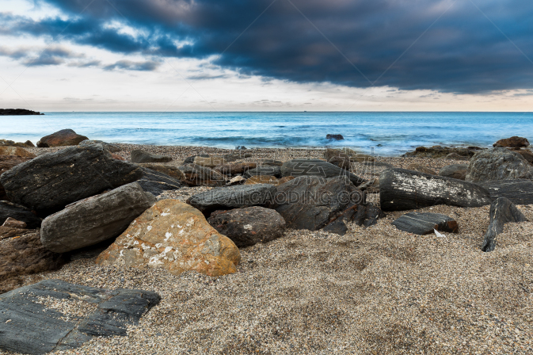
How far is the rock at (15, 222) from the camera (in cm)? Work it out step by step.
Opposite edges: (3, 222), (27, 225)
True size ≈ 28.7 cm
Size in the image = √((27 - 3)² + (225 - 222)²) = 24 px
Focal length ≈ 300 px
Depth = focal length × true size / size in the image = 300 × 28.7 / 24 = 358.8 cm
